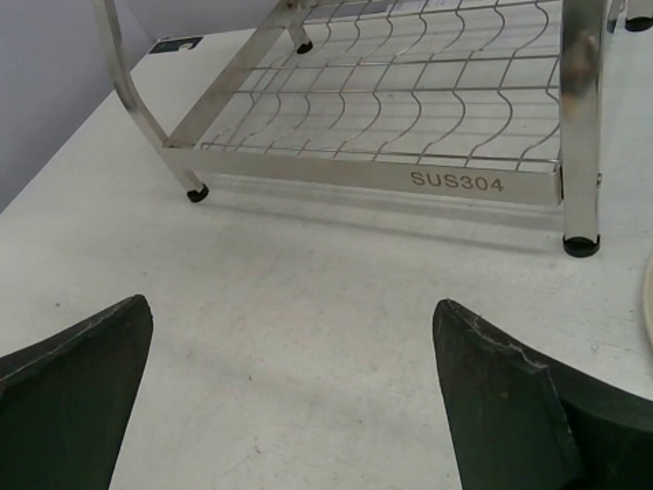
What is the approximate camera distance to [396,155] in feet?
1.64

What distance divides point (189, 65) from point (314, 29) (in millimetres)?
208

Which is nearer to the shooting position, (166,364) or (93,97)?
(166,364)

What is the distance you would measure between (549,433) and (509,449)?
17 mm

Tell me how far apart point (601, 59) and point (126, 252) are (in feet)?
1.53

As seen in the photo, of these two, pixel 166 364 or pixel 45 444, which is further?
pixel 166 364

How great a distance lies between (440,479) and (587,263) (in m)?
0.17

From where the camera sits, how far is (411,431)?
1.094 feet

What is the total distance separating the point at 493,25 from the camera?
22.72 inches

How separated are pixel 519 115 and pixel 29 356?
0.46 metres

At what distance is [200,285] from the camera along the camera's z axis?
48.8cm

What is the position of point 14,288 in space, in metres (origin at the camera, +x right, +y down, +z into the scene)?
(-0.356, 0.049, 0.598)

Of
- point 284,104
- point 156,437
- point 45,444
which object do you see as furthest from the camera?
point 284,104

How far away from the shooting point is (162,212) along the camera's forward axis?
0.59m

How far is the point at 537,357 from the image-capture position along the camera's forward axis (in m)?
0.10

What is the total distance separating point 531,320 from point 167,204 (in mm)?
403

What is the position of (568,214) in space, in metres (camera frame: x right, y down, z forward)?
(0.156, -0.020, 0.348)

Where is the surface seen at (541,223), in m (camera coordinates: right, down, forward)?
(0.158, -0.016, 0.399)

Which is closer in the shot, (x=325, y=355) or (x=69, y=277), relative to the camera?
(x=325, y=355)

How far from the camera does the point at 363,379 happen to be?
0.37 meters

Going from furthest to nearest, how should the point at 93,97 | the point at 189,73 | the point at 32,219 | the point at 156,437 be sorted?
the point at 93,97, the point at 189,73, the point at 32,219, the point at 156,437

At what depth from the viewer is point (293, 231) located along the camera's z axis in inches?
19.29

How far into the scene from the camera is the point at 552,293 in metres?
0.36
